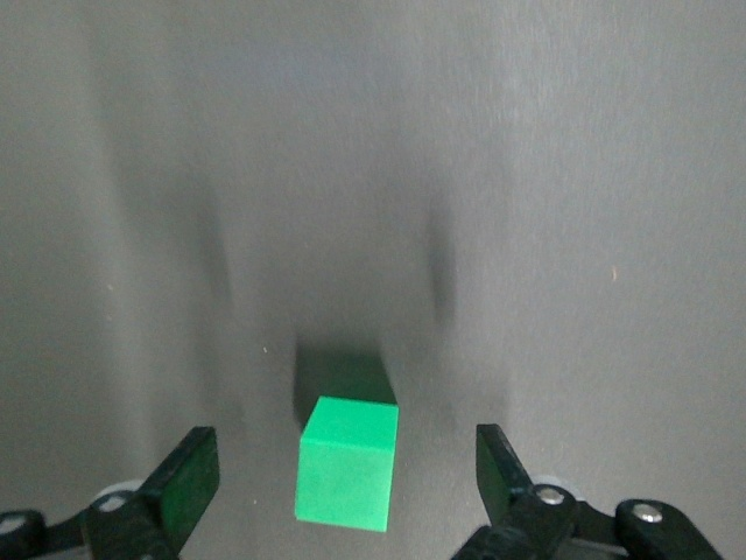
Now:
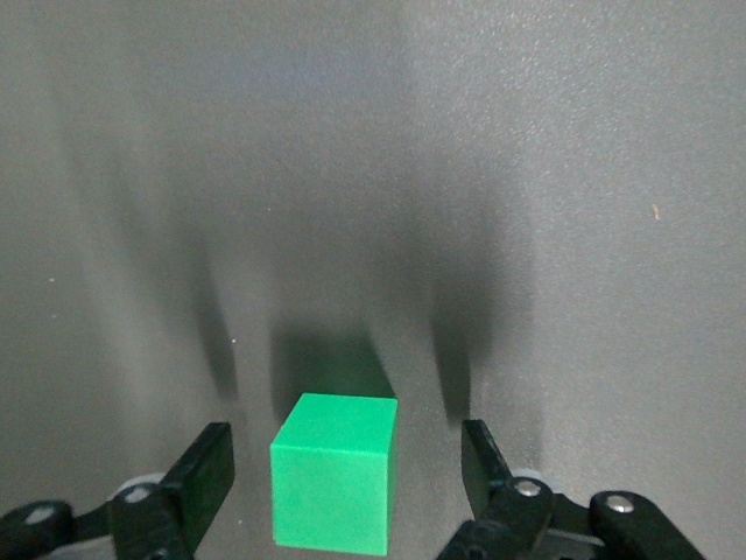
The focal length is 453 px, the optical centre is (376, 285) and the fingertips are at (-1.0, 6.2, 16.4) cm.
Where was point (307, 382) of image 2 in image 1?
[322, 387]
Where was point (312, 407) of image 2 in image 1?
[330, 409]
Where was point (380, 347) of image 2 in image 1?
[386, 359]
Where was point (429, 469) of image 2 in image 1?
[421, 465]
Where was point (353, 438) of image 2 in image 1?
[365, 436]
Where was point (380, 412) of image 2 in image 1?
[387, 416]
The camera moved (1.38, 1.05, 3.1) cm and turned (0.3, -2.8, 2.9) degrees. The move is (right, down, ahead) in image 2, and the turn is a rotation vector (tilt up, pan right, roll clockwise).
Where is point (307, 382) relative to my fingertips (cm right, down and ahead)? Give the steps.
In image 1: (322, 387)
Lens distortion: small
With the camera's turn undone = (322, 387) rotated by (-0.3, 2.8, -2.9) degrees = (350, 391)
Shift in x = 350 - 307 = 43 px
Pixels from centre = 350 - 376 = -26 px
Depth = (focal length · move right - pixels from centre · move ahead) / shift = (453 · 1.38 - (-26) · 3.1) / 43 = (625.14 - (-80.6)) / 43 = 705.74 / 43 = 16.4 cm
Right of the camera = (x - centre x) · depth / focal length = (307 - 376) · 16.4 / 453 = -2.5 cm
Down from the camera = (y - centre y) · depth / focal length = (382 - 285) · 16.4 / 453 = 3.5 cm
Offset = (right, down, depth) - fingertips = (-2.5, 3.5, 16.4) - (-1.0, 6.2, 16.4) = (-1.5, -2.7, 0.0) cm
If I closed now, would that point be between the fingertips? no
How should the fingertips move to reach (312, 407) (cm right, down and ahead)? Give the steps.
In image 1: (330, 409)
Lens distortion: small
With the camera's turn undone = (330, 409) rotated by (-0.3, 2.8, -2.9) degrees = (359, 413)
Shift in x = 359 - 312 = 47 px
Pixels from centre = 359 - 376 = -17 px
Depth = (focal length · move right - pixels from centre · move ahead) / shift = (453 · 1.38 - (-17) · 3.1) / 47 = (625.14 - (-52.7)) / 47 = 677.84 / 47 = 14.4 cm
Right of the camera = (x - centre x) · depth / focal length = (312 - 376) · 14.4 / 453 = -2.0 cm
Down from the camera = (y - centre y) · depth / focal length = (407 - 285) · 14.4 / 453 = 3.9 cm
Offset = (right, down, depth) - fingertips = (-2.0, 3.9, 14.4) - (-1.0, 6.2, 16.4) = (-1.0, -2.3, -2.0) cm
If I closed now, would that point be between the fingertips? no
